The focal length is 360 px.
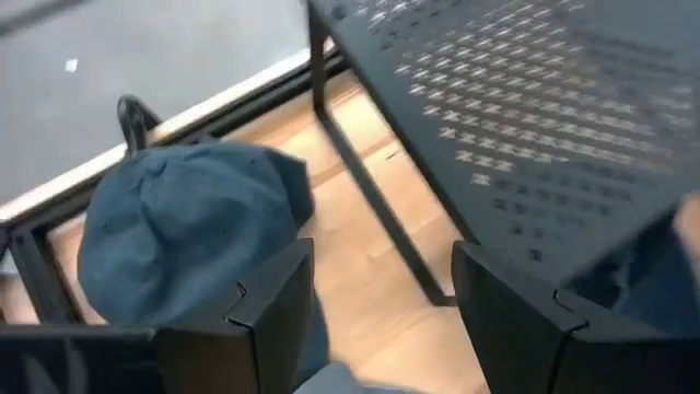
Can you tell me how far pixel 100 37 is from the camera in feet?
4.574

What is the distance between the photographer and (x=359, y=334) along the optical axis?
32.9 cm

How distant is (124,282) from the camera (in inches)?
10.20

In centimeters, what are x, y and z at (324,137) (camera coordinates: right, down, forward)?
(-3.0, -6.6, 37.5)

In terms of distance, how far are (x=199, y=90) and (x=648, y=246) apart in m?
1.406

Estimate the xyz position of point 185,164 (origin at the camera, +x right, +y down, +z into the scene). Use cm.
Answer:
(-12.8, -2.7, 27.0)

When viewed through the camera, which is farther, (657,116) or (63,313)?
(63,313)

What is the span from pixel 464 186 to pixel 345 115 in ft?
0.708

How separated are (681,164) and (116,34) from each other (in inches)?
69.59

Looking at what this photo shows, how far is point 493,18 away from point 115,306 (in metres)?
0.333

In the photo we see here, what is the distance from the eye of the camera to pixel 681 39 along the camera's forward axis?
0.230 metres

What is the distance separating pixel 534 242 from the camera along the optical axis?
0.620ft

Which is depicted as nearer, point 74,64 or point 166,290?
point 166,290

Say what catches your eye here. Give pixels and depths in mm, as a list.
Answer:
- stand leg (372,197): 360 mm

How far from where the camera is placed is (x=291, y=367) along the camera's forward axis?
84 mm

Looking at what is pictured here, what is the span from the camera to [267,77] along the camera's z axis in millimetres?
385

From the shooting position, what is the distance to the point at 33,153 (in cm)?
126.5

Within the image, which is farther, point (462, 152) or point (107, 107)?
point (107, 107)
